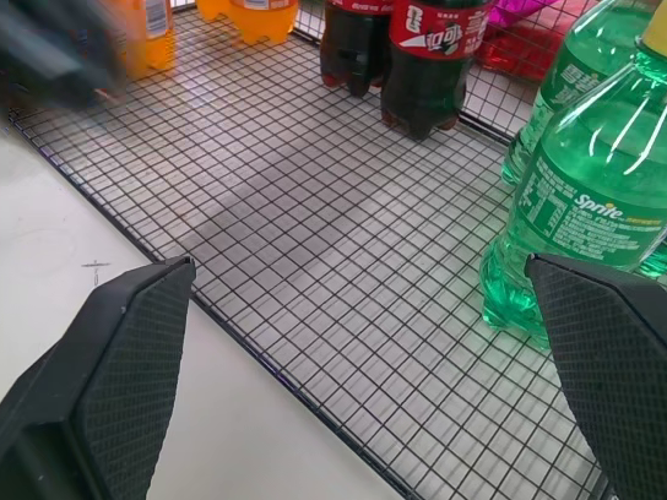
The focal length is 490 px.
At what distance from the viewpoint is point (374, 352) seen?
0.24 m

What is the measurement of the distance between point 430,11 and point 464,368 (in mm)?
206

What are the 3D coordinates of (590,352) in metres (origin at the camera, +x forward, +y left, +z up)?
(0.080, -0.042, -0.017)

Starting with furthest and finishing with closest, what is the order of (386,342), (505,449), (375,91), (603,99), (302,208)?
(375,91)
(302,208)
(386,342)
(505,449)
(603,99)

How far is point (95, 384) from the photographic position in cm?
5.9

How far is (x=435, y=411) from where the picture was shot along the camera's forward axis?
22.5 cm

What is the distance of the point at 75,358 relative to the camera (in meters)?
0.06

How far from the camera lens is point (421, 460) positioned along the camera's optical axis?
20.9 cm

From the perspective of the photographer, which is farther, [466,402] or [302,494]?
[466,402]

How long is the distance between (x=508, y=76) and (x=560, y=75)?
18.0 cm

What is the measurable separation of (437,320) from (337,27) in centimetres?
22.3

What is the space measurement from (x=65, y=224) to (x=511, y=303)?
245 mm

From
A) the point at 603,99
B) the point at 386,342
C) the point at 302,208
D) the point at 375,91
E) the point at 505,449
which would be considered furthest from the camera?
the point at 375,91

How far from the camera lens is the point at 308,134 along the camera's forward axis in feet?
1.17

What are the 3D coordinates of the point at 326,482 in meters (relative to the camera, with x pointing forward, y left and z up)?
(0.198, 0.003, -0.095)

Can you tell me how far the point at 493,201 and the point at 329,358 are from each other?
0.17m

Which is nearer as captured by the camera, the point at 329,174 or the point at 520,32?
the point at 329,174

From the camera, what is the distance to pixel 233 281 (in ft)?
0.85

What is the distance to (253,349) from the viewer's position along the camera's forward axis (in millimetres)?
232

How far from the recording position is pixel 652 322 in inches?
2.68

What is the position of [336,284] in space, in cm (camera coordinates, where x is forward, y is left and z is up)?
(26.8, -0.2, -1.9)

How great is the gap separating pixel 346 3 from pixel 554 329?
0.30 metres

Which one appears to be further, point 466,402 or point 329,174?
point 329,174
